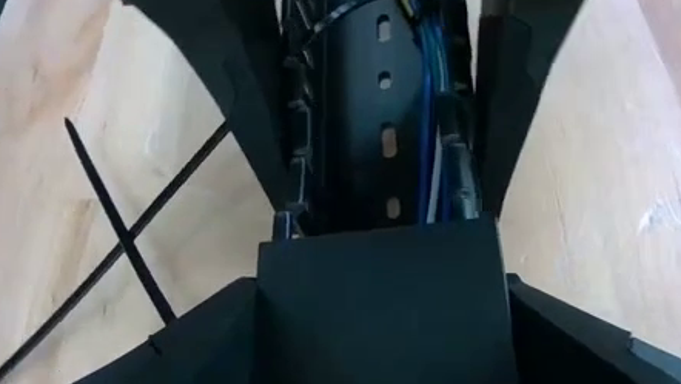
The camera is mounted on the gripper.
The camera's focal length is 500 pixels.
**Question:** delta depth point (675, 56) vs point (416, 30)?
**Answer:** 42 mm

**Question:** delta depth point (6, 199) vs point (412, 256)?
**Answer:** 93 mm

**Question:** delta depth point (641, 232) vs point (238, 97)?
**Answer:** 30 mm

